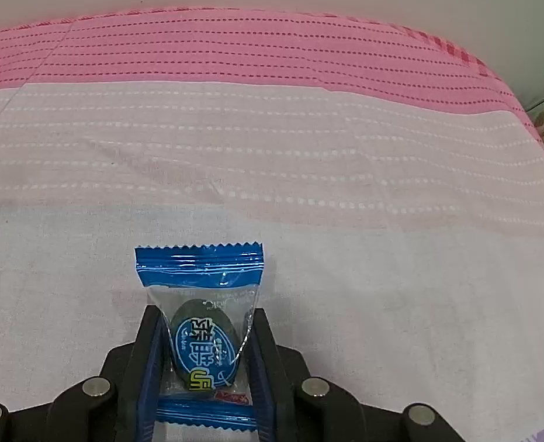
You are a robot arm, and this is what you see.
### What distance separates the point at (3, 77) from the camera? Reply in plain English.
In camera coordinates, the point at (3, 77) has a depth of 22.1 centimetres.

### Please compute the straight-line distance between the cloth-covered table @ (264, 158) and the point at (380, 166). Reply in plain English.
The actual distance between the cloth-covered table @ (264, 158) and the point at (380, 166) is close to 6.9 centimetres.

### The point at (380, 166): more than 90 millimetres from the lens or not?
yep

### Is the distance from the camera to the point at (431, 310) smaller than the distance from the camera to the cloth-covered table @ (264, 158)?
yep

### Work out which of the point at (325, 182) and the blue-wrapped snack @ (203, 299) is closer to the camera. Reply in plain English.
Between the point at (325, 182) and the blue-wrapped snack @ (203, 299), the lens is nearest to the blue-wrapped snack @ (203, 299).

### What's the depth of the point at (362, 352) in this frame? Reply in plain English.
In this image, the depth of the point at (362, 352) is roughly 12.8 centimetres.

